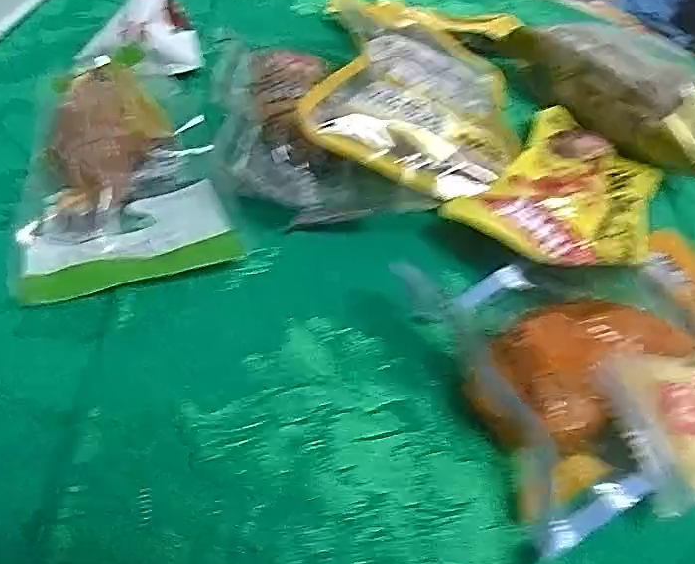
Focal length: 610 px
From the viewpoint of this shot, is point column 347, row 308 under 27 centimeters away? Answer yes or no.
yes
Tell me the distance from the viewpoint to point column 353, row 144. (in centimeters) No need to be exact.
20 centimeters
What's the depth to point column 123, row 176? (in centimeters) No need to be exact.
19 centimeters
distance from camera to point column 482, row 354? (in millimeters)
149 millimeters
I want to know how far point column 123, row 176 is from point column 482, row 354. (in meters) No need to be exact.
0.12 meters
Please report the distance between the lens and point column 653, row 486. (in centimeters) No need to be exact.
13 centimeters
